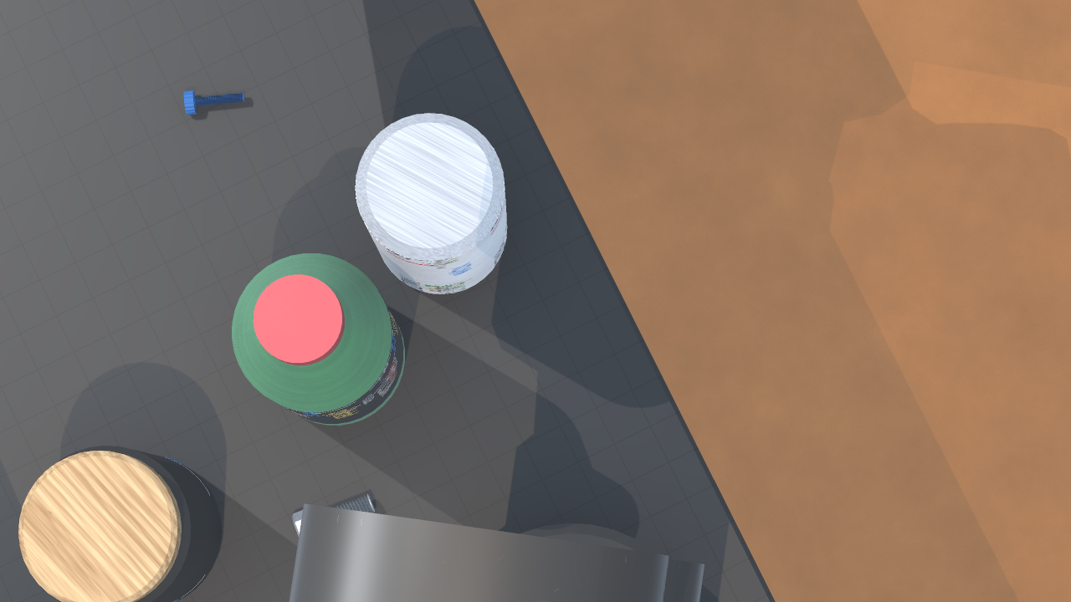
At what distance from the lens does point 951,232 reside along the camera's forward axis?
178.8 centimetres

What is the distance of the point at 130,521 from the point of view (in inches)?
36.85

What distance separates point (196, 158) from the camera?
1.07 m

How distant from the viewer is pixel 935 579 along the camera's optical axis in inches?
69.54

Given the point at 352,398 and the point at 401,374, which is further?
the point at 401,374

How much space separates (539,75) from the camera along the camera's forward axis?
1797 mm

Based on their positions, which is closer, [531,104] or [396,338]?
[396,338]

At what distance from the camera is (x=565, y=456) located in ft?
3.48

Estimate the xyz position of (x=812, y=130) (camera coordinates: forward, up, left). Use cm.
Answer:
(179.4, 11.6, -18.7)

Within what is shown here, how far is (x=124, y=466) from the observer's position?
93.8cm

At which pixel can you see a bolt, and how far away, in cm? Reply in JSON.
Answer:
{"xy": [208, 100], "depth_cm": 106.8}

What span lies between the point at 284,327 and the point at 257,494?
18.4cm

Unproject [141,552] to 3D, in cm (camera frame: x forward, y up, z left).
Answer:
(93.5, -8.9, 13.9)

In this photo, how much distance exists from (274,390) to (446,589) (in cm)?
40.7

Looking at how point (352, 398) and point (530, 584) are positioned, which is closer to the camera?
point (530, 584)

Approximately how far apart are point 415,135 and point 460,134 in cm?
1.6

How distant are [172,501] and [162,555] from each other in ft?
0.06

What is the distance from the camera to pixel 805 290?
178.4cm

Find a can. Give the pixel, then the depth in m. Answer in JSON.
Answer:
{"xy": [433, 201], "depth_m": 0.936}
